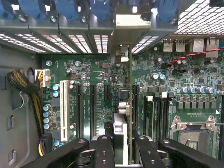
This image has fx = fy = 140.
Which one is deeper in the image, the empty processor socket @ [196, 135] or the spot at [11, 150]? Answer: the empty processor socket @ [196, 135]
Of the gpu @ [120, 129] and the spot at [11, 59], which one is farther from the camera? Answer: the spot at [11, 59]
Please estimate how far the gpu @ [120, 129] lies from the empty processor socket @ [196, 135]. A rough figure will do. Don't use digits. Answer: sixteen centimetres
how much deeper in the frame is the spot at [205, 61] than the spot at [87, 145]
A rough figure will do. Don't use digits. Answer: eleven centimetres
how far apart the spot at [87, 145] and the spot at [30, 66]
A rough figure will do. Don't use digits. Answer: fourteen centimetres
Give the depth of the spot at [30, 66] relative to the camera. A rough figure will do. Don't use digits. Answer: eighteen centimetres
Say how far the spot at [72, 26] is from the spot at [11, 150]. A rough figure will do. Don't use digits. Answer: fifteen centimetres
Say the depth of the spot at [72, 26]. A rough figure will do. Don't use digits. Answer: nine centimetres
